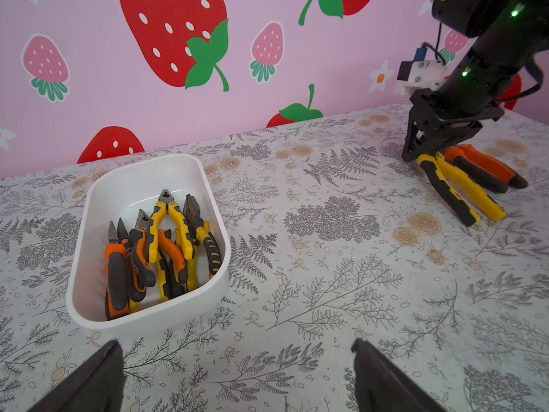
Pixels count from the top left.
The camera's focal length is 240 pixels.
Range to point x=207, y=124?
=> Approx. 20.3 in.
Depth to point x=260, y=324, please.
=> Approx. 9.7 in.
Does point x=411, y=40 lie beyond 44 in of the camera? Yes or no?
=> No.
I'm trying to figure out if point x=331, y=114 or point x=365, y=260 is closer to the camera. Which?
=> Point x=365, y=260.
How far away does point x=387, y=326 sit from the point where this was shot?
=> Approx. 9.8 in.
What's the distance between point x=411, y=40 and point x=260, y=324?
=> Approx. 25.0 in.
